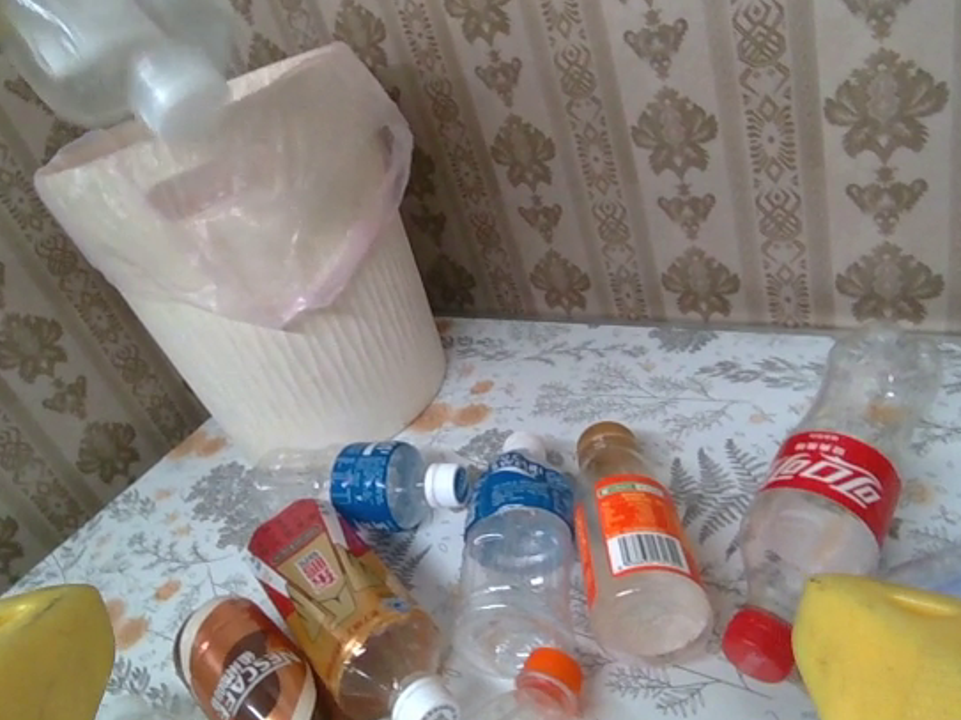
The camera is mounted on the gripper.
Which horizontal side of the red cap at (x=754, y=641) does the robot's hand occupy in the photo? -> left
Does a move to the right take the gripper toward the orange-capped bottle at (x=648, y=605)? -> yes
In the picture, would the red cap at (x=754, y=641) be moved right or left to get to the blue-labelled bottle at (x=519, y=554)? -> left
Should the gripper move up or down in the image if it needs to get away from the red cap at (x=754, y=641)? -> up
